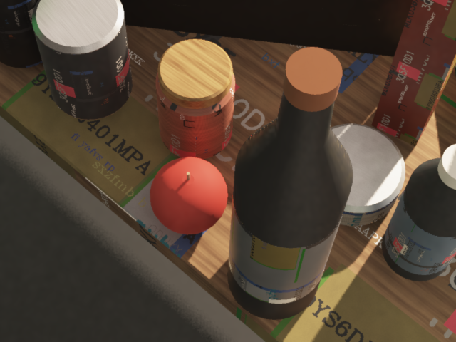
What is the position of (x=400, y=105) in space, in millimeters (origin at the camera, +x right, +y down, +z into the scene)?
(146, -56, 755)

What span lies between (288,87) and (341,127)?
300 mm

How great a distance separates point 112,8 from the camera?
72.0 cm

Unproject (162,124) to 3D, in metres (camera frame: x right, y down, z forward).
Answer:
(-0.056, -0.040, 0.754)

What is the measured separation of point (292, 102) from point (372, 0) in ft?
1.078

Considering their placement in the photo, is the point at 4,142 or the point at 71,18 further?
the point at 4,142

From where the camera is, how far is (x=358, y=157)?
2.454 ft

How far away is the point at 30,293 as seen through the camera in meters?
1.560

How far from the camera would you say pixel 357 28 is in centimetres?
80.9

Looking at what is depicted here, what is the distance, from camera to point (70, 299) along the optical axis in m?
1.557

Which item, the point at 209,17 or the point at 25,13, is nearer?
the point at 25,13

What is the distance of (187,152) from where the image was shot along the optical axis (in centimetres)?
76.5

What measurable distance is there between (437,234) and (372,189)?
0.095m

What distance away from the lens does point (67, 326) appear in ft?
5.032

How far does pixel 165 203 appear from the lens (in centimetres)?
70.7

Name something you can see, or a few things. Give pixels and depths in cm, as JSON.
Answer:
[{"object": "jar", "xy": [195, 98], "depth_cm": 69.5}]

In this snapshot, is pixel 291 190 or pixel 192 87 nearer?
pixel 291 190

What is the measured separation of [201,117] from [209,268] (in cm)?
12.6
